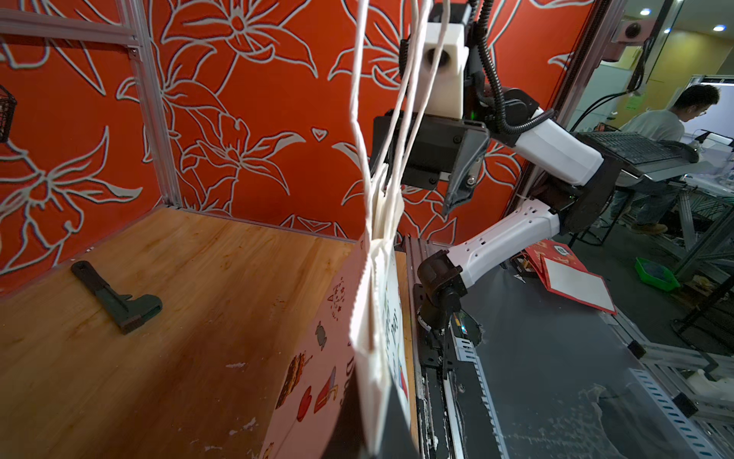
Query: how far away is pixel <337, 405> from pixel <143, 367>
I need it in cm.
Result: Roughly 48.3 cm.
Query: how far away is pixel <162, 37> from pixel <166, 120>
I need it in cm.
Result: Roughly 19.0 cm.
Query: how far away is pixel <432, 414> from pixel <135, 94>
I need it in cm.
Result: Roughly 93.2 cm.
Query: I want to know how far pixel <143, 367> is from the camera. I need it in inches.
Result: Roughly 15.1 in from the viewpoint.
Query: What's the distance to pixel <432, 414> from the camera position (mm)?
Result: It's about 396 mm away.
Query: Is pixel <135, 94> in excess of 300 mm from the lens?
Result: yep
